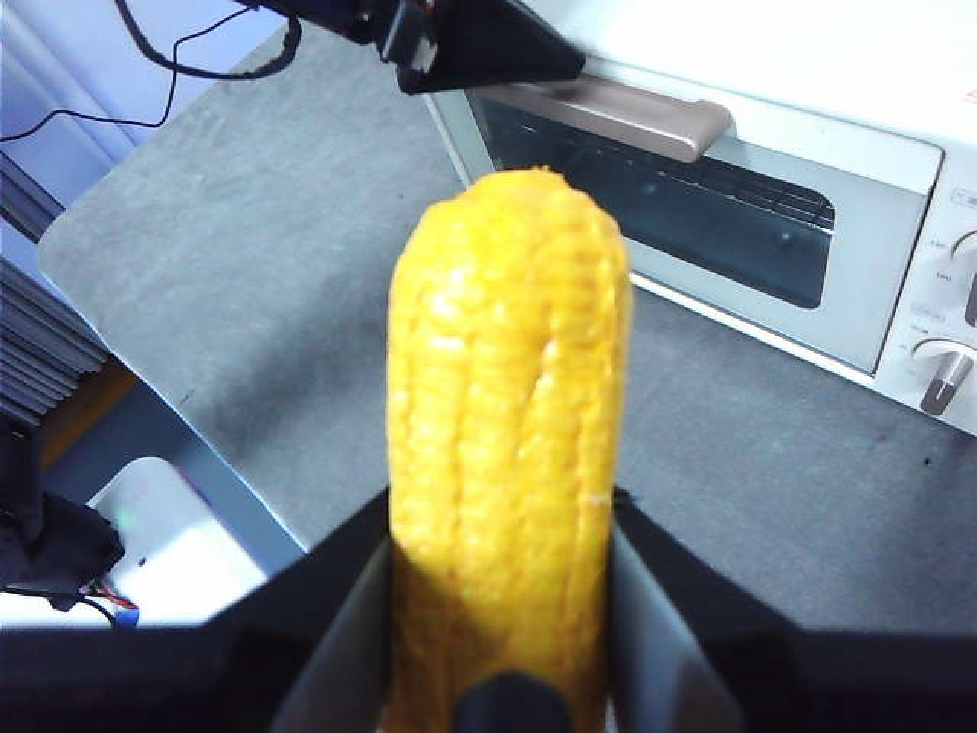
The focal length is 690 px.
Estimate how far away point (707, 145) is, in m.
0.280
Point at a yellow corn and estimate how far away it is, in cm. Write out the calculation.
Position in the image: (507, 443)
Endpoints: (504, 671), (511, 171)
Apparent size = sqrt((511 - 504)^2 + (671 - 171)^2) = 500 px
Real size: about 7.3 cm
Distance = focal length * real size / apparent size = 690 * 7.3 / 500 = 10.1 cm
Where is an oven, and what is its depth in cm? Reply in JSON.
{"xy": [733, 170], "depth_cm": 32.0}
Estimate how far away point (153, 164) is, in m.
0.729
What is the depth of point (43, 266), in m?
0.685
